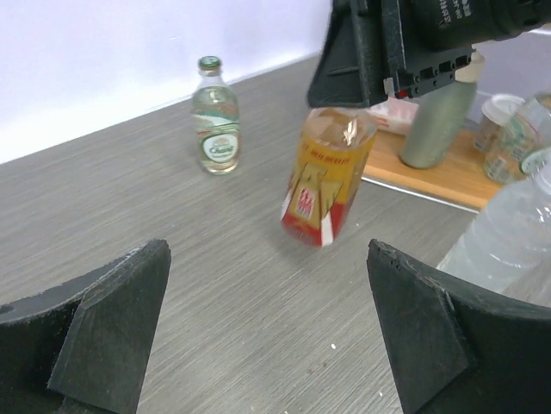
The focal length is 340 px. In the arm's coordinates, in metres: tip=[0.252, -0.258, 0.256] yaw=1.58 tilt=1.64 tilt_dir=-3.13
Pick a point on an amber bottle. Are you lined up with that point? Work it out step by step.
Amber bottle: pixel (327, 178)
Where the gripper would land if it went straight down: (260, 398)
Gap right in the picture ≈ 0.051 m
Gap up in the picture ≈ 0.129 m
Picture right, in the arm's axes = (cos(yaw), sin(yaw)) = (cos(1.58), sin(1.58)) = (-0.009, 1.000)
Picture up, in the arm's axes = (-sin(yaw), cos(yaw)) = (-1.000, -0.009)
Move = gap right · picture right + gap up · picture up = 0.051 · (-0.009, 1.000) + 0.129 · (-1.000, -0.009) = (-0.129, 0.050) m
Target = tip + move = (0.252, -0.258) + (-0.129, 0.050) = (0.123, -0.208) m
Distance to move = √((-0.129)² + 0.050²) = 0.138 m
Lined up (within 0.02 m)? 0.138 ≥ 0.02, so no
